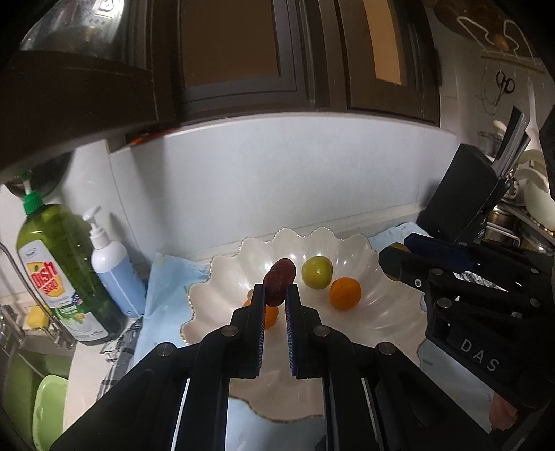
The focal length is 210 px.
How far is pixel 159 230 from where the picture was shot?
0.975 ft

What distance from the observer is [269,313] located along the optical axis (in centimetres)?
25.0

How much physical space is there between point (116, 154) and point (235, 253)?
235mm

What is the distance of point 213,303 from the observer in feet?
0.854

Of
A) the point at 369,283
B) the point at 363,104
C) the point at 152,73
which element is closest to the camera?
the point at 152,73

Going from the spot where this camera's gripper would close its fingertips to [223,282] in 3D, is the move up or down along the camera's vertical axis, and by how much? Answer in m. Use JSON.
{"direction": "down", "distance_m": 0.031}

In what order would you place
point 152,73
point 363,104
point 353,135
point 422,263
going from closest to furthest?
point 422,263
point 152,73
point 353,135
point 363,104

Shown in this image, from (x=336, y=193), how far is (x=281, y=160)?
0.122 m

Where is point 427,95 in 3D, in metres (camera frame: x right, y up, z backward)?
(0.419, 0.384, -0.375)

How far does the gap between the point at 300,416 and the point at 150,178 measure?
32.4cm

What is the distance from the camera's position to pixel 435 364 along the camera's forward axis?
17.2 centimetres

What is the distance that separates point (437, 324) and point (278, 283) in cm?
8.8

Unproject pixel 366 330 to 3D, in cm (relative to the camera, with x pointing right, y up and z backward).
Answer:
(11.7, -12.1, -23.6)

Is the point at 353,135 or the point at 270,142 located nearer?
the point at 270,142

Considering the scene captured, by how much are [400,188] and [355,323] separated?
12.57 inches

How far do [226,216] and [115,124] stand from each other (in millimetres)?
215

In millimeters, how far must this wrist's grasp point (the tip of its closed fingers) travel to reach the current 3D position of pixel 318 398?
137

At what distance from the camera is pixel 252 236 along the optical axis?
35.4cm

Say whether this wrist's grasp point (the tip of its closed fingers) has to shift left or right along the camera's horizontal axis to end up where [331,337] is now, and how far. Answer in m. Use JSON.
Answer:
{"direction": "right", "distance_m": 0.022}

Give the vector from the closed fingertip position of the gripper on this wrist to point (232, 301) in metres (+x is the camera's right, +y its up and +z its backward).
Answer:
(-0.060, -0.058, -0.155)

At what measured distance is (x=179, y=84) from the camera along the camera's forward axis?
1.029 feet

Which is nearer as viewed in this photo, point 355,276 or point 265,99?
point 355,276

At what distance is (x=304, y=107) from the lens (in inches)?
14.99

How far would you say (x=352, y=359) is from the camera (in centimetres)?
6.2

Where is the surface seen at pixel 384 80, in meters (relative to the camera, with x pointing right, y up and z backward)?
(0.246, 0.348, -0.335)

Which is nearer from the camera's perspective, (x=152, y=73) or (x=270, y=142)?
(x=152, y=73)

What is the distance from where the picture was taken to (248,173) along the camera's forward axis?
301 mm
